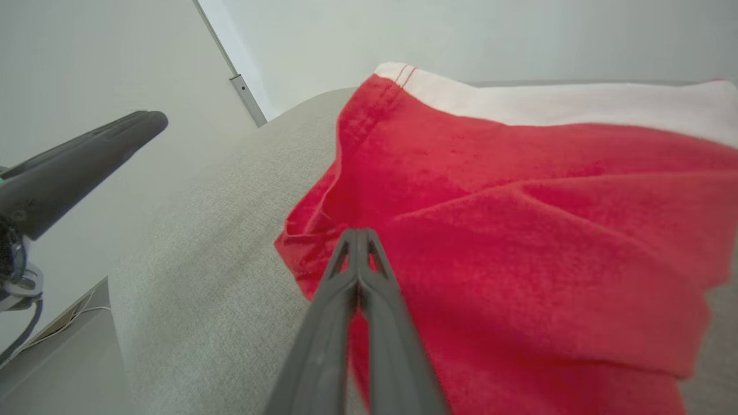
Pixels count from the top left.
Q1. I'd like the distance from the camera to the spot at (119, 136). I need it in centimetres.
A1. About 14.6 cm.

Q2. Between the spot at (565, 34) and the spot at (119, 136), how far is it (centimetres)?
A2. Somewhere around 50.1 cm.

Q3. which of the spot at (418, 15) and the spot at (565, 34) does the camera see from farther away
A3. That's the spot at (418, 15).

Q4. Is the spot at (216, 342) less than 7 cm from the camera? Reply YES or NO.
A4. NO

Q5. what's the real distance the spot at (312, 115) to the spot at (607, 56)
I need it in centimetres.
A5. Around 39.1 cm, point to point.

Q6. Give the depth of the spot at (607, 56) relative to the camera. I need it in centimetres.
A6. It's about 35.5 cm away.

